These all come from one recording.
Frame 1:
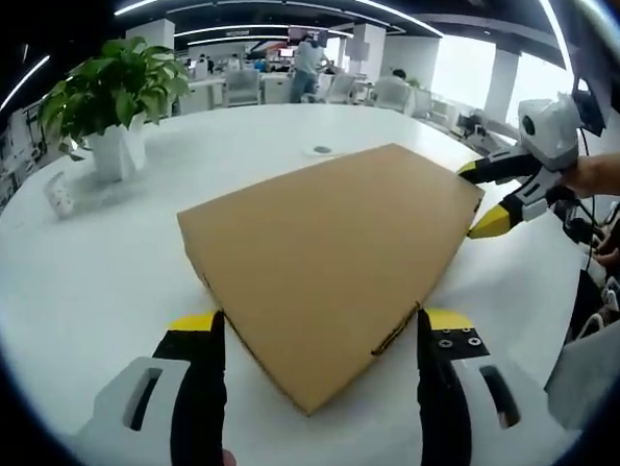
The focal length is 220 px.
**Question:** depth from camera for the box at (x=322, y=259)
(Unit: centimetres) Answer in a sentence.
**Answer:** It's 12.8cm away.

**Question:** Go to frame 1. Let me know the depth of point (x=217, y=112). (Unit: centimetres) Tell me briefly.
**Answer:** Somewhere near 74.3cm.

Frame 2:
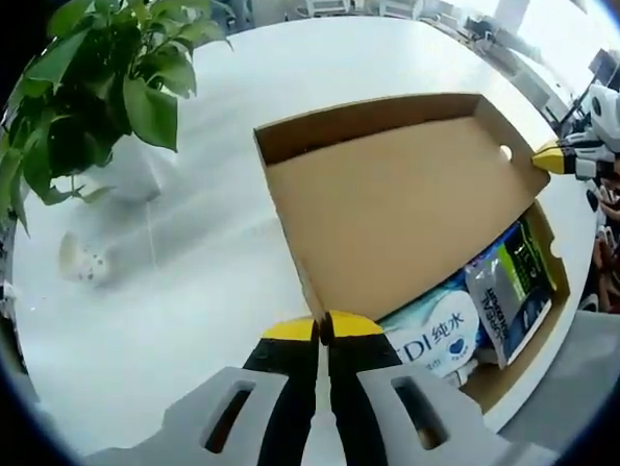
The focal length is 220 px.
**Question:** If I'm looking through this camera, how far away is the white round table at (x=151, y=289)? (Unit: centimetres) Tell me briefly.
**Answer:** Around 23.0cm.

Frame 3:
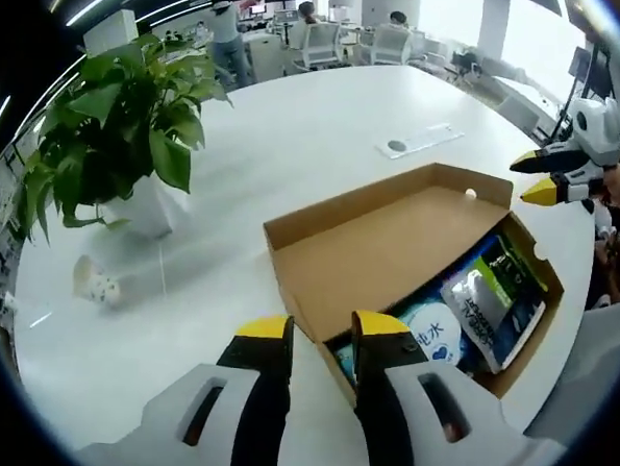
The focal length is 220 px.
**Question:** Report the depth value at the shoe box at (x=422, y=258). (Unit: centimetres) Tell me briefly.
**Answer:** Somewhere near 20.0cm.

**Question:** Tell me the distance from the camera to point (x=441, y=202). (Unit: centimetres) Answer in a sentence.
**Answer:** It's roughly 27.9cm from the lens.

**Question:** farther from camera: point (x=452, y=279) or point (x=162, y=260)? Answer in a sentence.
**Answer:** That's point (x=162, y=260).

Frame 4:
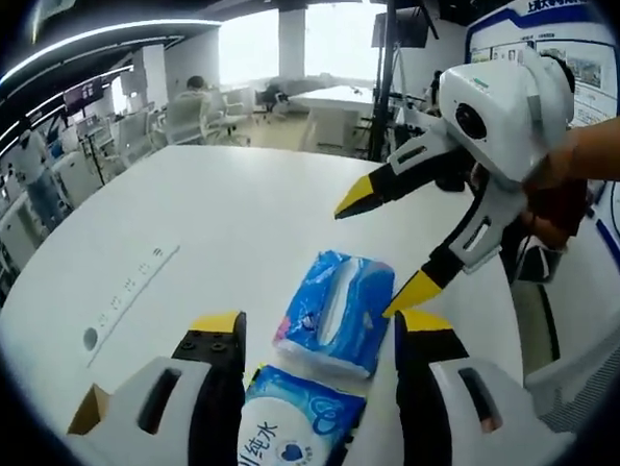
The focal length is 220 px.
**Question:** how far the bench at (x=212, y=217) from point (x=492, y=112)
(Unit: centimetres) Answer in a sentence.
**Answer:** They're about 43.3cm apart.

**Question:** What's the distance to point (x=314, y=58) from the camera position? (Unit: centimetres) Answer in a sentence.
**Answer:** It's 341.6cm away.

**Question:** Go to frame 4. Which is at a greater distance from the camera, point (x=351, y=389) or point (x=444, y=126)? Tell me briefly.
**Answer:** Point (x=351, y=389), I'd say.

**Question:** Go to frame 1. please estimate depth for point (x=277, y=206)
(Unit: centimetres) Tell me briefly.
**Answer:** 16.0cm.

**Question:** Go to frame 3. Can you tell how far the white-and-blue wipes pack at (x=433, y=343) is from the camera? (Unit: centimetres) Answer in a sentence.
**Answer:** I'd say 16.2cm.

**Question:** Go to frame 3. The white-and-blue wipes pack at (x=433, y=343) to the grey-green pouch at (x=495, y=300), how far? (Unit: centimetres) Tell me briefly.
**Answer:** Roughly 9.4cm.

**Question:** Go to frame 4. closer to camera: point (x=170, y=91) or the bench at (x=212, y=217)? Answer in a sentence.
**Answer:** The bench at (x=212, y=217) sits closer.

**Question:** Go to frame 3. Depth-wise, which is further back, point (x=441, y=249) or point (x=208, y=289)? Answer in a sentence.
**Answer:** Point (x=208, y=289) is more distant.

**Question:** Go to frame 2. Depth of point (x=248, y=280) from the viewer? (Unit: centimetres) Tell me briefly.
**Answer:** Maybe 23.6cm.

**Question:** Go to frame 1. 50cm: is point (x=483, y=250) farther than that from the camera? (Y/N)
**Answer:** N

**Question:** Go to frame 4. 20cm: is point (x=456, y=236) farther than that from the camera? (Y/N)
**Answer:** N

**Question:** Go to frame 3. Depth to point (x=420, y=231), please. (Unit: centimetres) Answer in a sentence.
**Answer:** I'd say 24.1cm.

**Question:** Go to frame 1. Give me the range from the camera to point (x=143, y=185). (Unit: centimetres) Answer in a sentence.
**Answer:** It's 33.6cm away.

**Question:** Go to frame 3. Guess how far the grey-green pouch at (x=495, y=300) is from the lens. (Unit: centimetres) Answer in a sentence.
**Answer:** The depth is 17.0cm.

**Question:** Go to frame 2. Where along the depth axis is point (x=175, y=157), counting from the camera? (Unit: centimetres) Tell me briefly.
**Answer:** Roughly 28.6cm from the viewpoint.

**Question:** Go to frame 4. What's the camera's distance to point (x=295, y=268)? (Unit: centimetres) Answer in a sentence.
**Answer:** The depth is 31.2cm.

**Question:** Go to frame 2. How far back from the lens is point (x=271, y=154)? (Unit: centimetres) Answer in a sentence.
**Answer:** The depth is 17.3cm.

